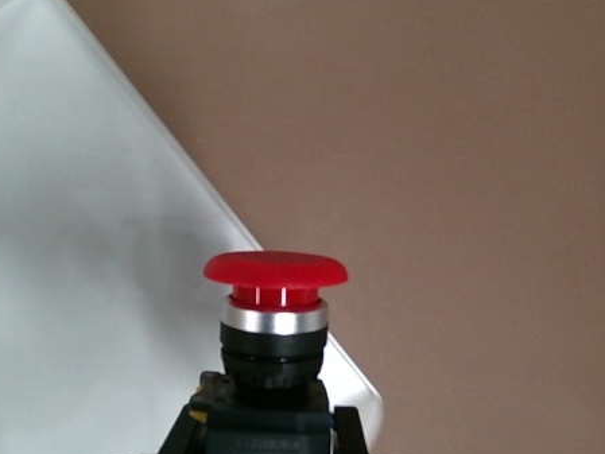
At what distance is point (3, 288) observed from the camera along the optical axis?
0.254m

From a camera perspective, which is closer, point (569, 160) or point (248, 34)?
point (248, 34)

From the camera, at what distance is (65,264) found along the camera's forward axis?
254mm

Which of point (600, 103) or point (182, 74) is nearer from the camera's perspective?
point (182, 74)

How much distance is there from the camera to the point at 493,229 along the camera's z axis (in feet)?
1.377

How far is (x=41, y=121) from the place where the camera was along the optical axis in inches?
9.93

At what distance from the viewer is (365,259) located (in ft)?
1.330

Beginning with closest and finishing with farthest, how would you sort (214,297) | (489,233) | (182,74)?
1. (214,297)
2. (182,74)
3. (489,233)

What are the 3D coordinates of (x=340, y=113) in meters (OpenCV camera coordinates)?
(0.029, -0.087, 0.404)

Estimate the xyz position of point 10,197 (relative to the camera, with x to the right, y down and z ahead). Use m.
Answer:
(-0.141, -0.014, 0.252)

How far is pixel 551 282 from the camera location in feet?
1.398

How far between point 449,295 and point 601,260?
138mm

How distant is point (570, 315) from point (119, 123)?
378 millimetres

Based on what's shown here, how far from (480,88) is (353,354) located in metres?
0.235

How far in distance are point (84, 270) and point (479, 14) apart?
35.5 centimetres

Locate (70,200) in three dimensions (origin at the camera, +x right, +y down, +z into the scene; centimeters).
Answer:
(-11.2, -1.3, 25.4)

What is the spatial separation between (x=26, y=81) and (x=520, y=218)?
1.181 ft

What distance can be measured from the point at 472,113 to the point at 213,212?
255mm

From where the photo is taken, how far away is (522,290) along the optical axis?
423 mm

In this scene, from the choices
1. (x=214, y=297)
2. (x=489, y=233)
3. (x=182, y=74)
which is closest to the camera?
(x=214, y=297)

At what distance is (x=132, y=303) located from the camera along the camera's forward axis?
0.836 ft

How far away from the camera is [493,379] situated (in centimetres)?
41.8
